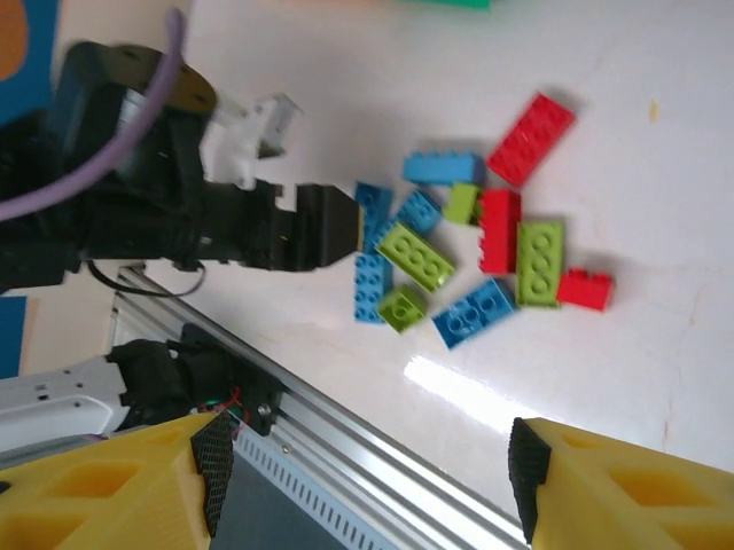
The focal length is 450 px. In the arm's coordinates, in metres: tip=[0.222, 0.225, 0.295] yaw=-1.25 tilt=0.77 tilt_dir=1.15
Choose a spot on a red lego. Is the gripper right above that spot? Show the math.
Red lego: at (544, 123)
Spot straight below the gripper: (597, 329)
Gap right in the image ≈ -0.031 m
Gap up in the image ≈ 0.150 m
Image right, in the arm's axes = (cos(yaw), sin(yaw)) = (cos(-1.25), sin(-1.25)) = (0.315, -0.949)
Image up, in the arm's axes = (-sin(yaw), cos(yaw)) = (0.949, 0.315)
Move = gap right × image right + gap up × image up = -0.031 × (0.315, -0.949) + 0.150 × (0.949, 0.315) = (0.133, 0.077) m
Target = tip + move = (0.222, 0.225) + (0.133, 0.077) = (0.355, 0.302) m
Distance to move = √(0.133² + 0.077²) = 0.154 m
Lined up (within 0.02 m)? 0.154 ≥ 0.02, so no
